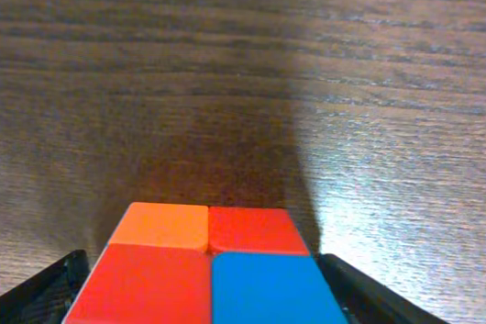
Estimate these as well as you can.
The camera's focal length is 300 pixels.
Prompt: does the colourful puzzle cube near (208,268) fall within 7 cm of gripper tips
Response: Yep

